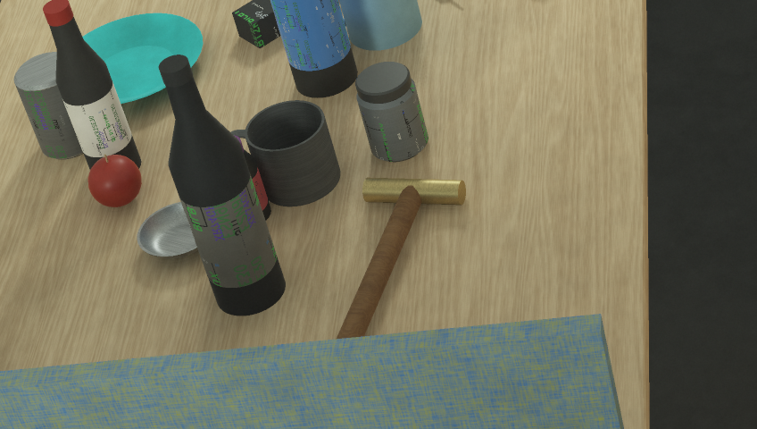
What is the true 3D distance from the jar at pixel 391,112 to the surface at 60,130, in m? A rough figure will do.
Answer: about 0.4 metres
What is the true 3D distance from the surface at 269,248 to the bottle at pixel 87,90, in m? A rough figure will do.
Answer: about 0.3 metres
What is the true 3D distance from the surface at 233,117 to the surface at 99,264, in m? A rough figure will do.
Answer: about 0.3 metres
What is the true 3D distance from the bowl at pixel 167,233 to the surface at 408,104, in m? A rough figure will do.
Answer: about 0.3 metres
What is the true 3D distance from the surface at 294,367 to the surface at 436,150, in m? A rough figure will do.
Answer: about 0.8 metres
